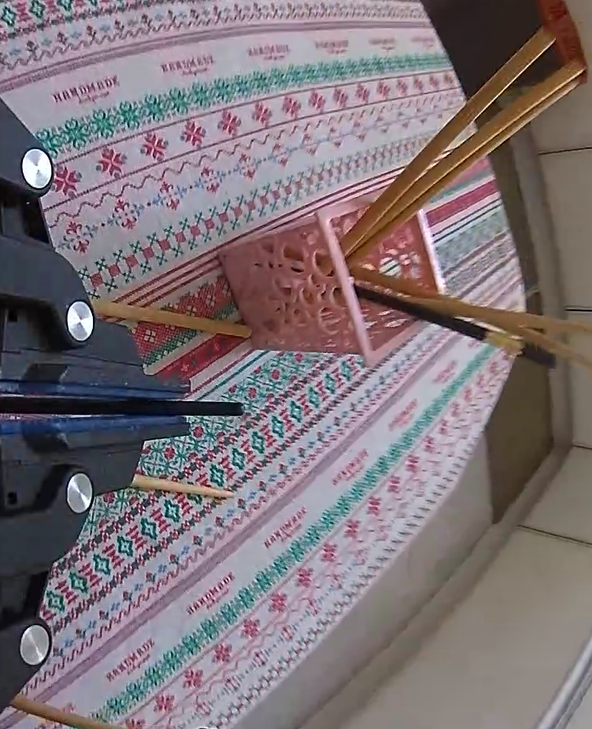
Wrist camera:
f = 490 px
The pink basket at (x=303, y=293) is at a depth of 0.241 m.
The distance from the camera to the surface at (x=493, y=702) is 0.619 m.
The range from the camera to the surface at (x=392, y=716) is 0.660 m.
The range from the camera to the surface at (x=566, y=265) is 1.087 m.
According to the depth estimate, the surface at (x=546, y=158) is 1.001 m from the camera.
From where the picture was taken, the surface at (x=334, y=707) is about 0.732 m away.
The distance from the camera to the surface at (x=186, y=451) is 0.282 m.
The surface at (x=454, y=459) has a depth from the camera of 0.476 m.
